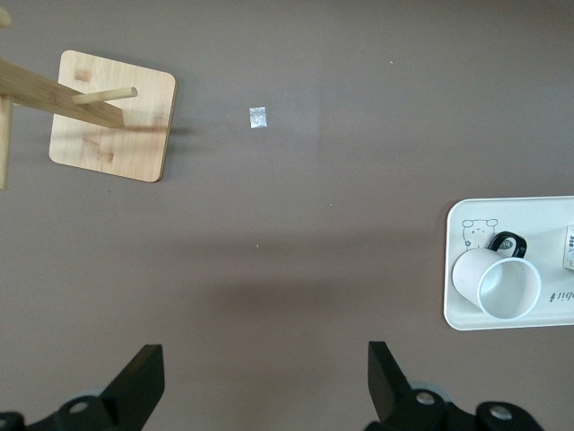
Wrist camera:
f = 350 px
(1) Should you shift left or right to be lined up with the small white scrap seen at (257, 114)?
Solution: Left, no doubt.
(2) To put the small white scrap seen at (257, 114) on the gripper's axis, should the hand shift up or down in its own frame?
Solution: Move the gripper up.
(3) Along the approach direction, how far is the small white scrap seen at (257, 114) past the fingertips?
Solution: About 36.9 centimeters along the axis.
